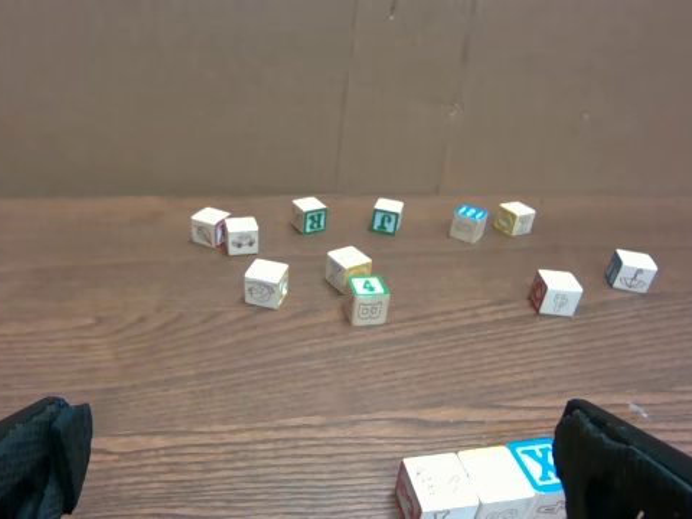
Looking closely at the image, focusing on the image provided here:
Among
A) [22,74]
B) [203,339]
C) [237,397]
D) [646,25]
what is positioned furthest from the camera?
[646,25]

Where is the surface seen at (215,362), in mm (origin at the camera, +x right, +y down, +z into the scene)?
(-96, 76, 337)

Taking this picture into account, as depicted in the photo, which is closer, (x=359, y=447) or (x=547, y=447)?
(x=547, y=447)

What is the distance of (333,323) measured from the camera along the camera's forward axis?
39.4cm

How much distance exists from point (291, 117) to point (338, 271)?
25.3 centimetres

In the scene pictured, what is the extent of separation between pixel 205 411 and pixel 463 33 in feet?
1.711

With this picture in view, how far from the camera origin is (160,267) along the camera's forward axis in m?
0.438

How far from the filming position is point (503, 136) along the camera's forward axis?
2.161 feet

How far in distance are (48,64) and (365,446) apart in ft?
1.747

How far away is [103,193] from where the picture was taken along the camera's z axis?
0.585 metres

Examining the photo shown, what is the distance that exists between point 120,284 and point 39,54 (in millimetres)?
305

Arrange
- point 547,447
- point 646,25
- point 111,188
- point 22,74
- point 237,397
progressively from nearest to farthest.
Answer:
point 547,447 → point 237,397 → point 22,74 → point 111,188 → point 646,25

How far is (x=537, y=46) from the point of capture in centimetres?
60.8

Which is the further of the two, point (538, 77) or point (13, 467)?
point (538, 77)

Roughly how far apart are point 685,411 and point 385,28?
473mm

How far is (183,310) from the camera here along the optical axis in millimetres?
385

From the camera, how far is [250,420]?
297 millimetres

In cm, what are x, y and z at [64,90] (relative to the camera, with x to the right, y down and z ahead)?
(-33.0, -19.9, 52.0)

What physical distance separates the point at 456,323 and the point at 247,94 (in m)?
0.365

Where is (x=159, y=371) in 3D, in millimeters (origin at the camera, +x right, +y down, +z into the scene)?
(-133, 80, 323)

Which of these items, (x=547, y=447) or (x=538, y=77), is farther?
(x=538, y=77)

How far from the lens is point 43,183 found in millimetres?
565

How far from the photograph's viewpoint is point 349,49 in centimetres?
55.9
